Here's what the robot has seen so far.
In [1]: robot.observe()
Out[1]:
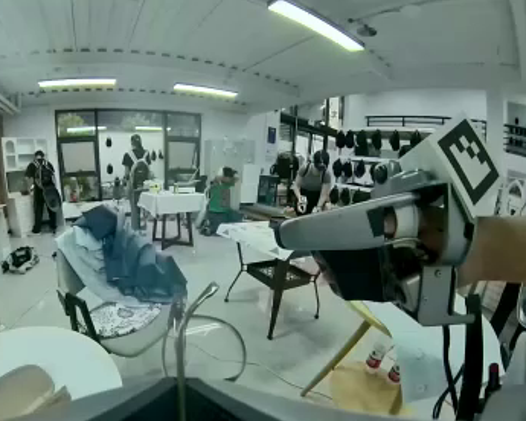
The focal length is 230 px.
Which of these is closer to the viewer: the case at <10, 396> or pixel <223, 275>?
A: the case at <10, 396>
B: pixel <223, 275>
A
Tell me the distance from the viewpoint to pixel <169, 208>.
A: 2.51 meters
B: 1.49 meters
A
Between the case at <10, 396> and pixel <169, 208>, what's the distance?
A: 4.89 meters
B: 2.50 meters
B
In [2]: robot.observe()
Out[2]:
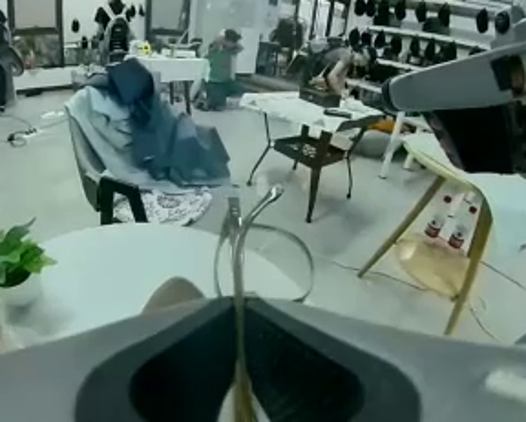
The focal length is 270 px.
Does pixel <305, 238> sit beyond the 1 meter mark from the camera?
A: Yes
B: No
A
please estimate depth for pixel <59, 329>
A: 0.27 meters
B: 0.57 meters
A
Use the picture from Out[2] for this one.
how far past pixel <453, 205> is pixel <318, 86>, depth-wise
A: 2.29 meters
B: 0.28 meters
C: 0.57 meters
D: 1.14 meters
C
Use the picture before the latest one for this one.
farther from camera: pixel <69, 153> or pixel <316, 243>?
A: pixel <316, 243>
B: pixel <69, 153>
B
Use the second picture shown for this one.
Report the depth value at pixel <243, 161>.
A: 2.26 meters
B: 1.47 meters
A
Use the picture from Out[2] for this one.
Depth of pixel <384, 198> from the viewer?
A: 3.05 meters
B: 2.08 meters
B
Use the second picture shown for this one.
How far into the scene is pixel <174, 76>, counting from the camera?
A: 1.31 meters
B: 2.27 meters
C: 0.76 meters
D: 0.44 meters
B
